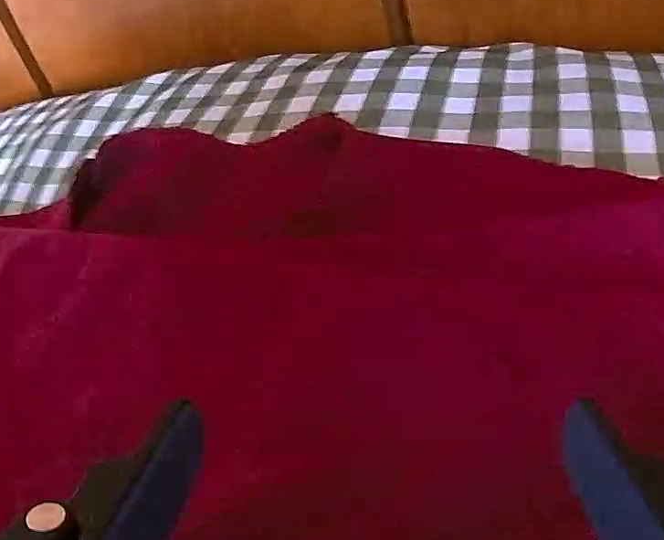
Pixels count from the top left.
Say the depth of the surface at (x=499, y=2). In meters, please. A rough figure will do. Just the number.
0.34
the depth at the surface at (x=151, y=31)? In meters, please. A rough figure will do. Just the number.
0.44
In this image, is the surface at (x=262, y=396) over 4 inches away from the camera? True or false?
True
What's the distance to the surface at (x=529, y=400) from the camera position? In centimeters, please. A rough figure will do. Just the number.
16
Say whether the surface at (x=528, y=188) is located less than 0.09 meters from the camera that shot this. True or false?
False
